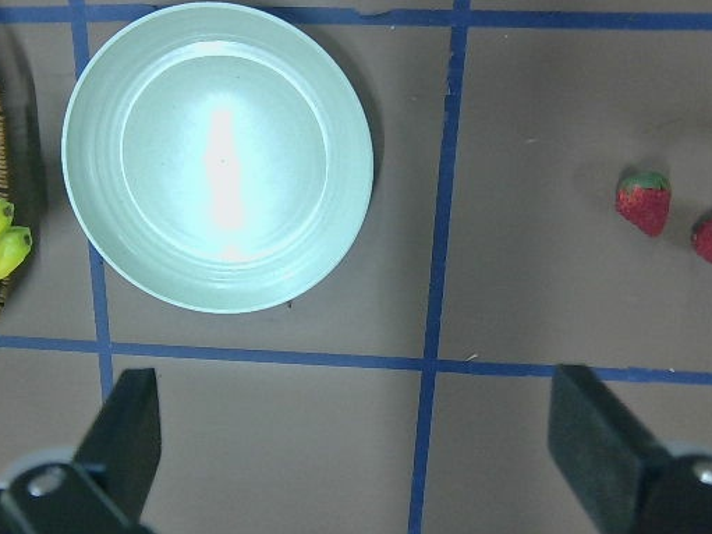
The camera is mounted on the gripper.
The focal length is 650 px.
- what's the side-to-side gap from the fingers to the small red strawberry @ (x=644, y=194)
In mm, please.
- Close to 186 mm right.
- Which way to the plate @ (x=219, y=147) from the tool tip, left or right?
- Hmm, left.
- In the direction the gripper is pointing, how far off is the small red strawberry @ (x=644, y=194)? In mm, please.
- Roughly 244 mm ahead of the tips.
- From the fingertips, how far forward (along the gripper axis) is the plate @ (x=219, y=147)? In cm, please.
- About 27.5 cm, forward only.
